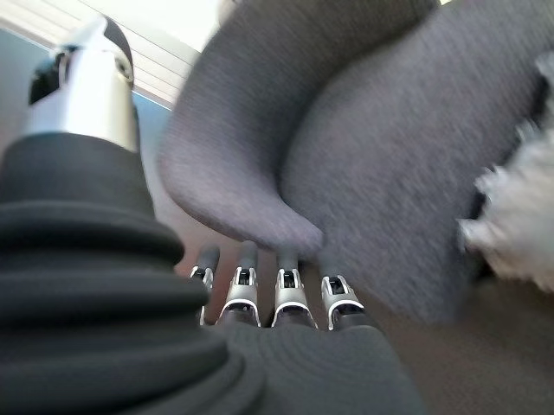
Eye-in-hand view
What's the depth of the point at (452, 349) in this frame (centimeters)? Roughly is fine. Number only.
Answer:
60
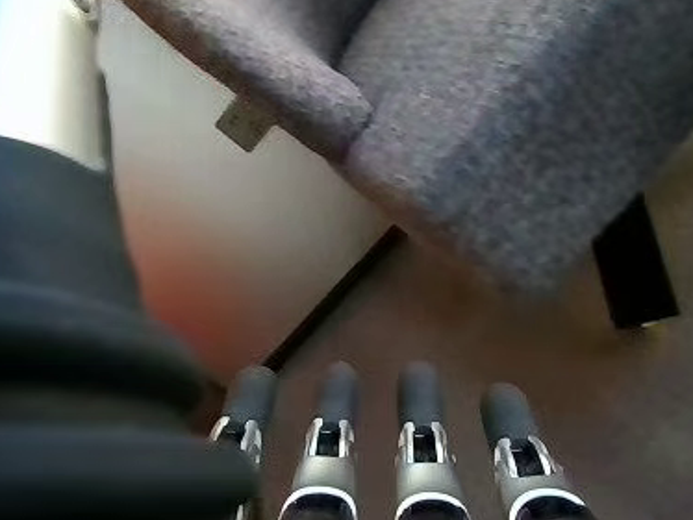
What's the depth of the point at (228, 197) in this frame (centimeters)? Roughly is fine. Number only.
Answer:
113
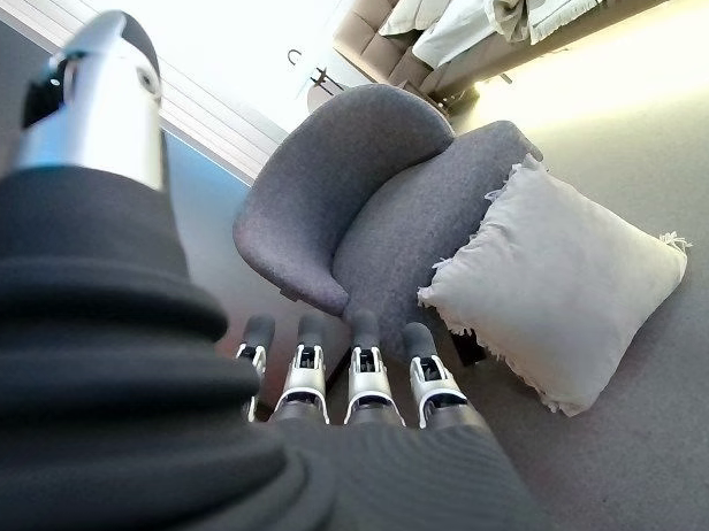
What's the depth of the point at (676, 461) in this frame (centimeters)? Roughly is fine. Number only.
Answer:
63
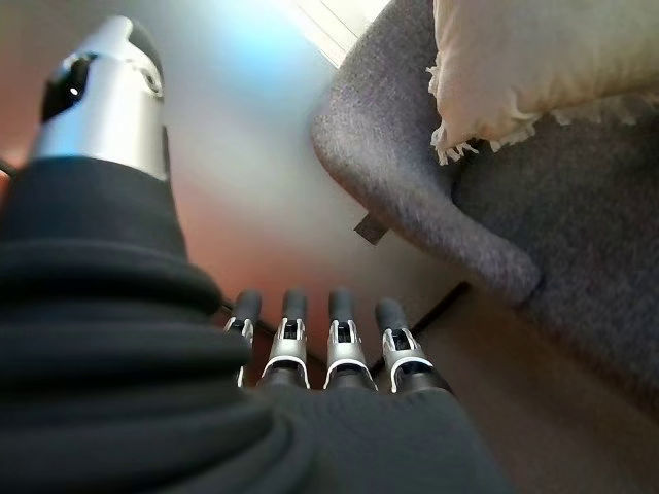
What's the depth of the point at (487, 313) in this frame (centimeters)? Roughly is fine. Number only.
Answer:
97
